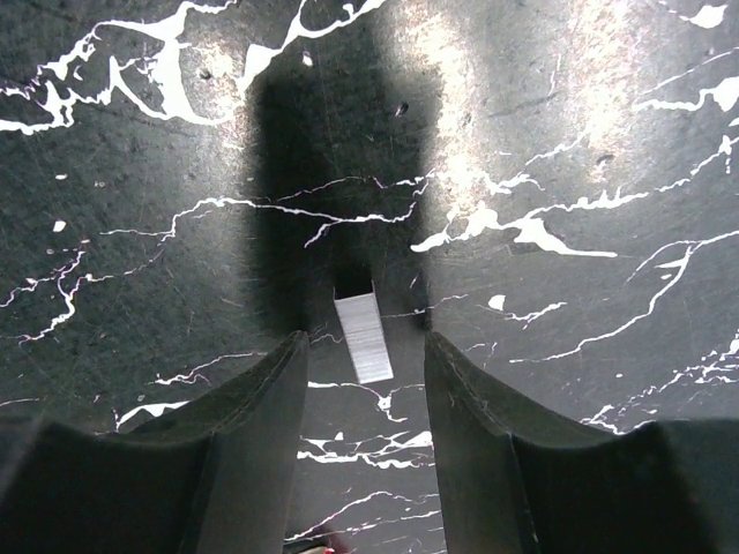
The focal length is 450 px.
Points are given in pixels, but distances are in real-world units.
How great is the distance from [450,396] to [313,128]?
7.4cm

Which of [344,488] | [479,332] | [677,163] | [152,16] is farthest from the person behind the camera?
[344,488]

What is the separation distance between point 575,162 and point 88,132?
129mm

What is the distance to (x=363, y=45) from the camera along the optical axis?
0.11 metres

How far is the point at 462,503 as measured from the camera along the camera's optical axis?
87 millimetres

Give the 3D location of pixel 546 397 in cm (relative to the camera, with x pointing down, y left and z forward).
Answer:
(4.5, -6.9, 17.5)

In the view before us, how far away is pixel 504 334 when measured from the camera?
6.16 inches

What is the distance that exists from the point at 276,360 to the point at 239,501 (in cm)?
4.5

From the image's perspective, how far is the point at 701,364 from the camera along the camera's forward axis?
0.557 feet

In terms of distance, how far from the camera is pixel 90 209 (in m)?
0.12

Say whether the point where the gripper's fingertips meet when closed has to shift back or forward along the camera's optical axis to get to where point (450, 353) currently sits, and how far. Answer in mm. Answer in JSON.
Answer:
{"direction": "back", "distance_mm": 30}

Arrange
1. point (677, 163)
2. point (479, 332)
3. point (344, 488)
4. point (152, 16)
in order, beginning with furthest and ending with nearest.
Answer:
point (344, 488) > point (479, 332) > point (677, 163) > point (152, 16)

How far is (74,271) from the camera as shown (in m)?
0.13

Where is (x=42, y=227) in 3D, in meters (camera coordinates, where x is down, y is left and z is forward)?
(-0.015, 0.093, 0.126)

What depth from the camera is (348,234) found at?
0.13 m

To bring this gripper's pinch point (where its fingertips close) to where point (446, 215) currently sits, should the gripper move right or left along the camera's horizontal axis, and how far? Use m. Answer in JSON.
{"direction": "right", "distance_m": 0.023}

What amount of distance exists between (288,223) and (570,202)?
0.08 meters

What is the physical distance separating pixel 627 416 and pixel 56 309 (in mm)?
214

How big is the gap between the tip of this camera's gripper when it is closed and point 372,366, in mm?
9

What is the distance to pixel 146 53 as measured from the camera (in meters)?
0.10

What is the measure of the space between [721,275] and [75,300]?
208 mm

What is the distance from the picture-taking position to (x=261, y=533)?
0.09 m

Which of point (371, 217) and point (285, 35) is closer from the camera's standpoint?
point (285, 35)

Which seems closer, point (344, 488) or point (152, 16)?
point (152, 16)

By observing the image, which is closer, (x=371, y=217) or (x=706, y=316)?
(x=371, y=217)

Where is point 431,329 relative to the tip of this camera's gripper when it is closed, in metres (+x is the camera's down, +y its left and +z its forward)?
(-0.004, -0.022, 0.004)

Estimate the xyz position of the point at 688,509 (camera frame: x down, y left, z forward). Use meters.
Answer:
(0.016, -0.022, 0.031)
